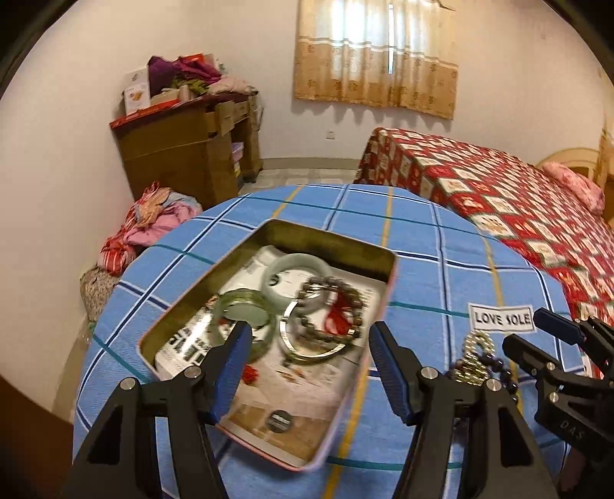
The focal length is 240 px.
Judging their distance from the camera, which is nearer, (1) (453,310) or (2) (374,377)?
(2) (374,377)

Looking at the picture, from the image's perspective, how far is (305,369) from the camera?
0.177m

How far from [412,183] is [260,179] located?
1560mm

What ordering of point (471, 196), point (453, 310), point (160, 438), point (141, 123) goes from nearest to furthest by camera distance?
point (160, 438) → point (453, 310) → point (471, 196) → point (141, 123)

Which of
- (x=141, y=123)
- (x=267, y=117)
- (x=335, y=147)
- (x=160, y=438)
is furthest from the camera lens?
(x=335, y=147)

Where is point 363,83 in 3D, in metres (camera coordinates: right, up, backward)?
(0.454, 1.539, -1.541)

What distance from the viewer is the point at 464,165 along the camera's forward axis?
2.214ft

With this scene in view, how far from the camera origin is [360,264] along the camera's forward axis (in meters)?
0.246

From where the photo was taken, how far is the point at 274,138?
1994 millimetres

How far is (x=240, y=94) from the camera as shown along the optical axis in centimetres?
121.1

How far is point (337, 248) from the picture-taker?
0.246m

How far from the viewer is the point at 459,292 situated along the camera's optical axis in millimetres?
232

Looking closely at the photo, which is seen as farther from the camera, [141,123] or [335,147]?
[335,147]

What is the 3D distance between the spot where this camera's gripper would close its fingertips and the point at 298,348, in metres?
0.072

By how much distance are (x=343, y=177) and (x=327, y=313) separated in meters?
2.021

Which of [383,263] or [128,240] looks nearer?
[383,263]

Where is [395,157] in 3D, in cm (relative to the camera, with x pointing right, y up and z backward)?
(36.0, 45.2, -87.9)

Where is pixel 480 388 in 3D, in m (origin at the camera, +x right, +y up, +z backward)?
(0.062, -0.045, -0.060)

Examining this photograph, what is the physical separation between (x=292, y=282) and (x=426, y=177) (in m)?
0.602

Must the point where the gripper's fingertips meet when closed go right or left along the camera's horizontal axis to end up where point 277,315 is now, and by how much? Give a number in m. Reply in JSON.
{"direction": "left", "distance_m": 0.030}

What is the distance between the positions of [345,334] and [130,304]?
23.1 centimetres

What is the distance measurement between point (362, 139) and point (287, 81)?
2.949 ft

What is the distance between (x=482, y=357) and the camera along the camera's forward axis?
0.526ft

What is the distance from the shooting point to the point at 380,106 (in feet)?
5.491

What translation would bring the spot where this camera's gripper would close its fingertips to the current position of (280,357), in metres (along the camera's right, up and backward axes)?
(-0.024, -0.042, -0.054)

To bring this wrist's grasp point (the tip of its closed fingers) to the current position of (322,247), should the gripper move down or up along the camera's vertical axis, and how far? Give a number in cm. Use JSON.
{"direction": "up", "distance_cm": 5.3}

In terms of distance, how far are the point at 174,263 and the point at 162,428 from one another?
0.639 ft
